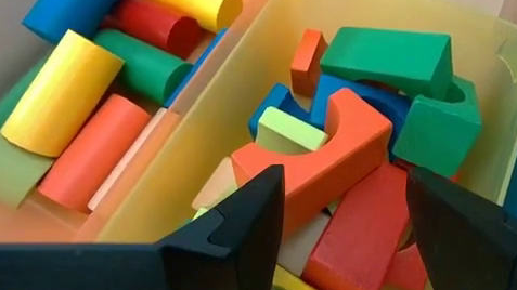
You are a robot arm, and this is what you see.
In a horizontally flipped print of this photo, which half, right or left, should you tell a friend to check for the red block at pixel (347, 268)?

Left.

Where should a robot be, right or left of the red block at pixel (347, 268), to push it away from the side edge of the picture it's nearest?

Right.

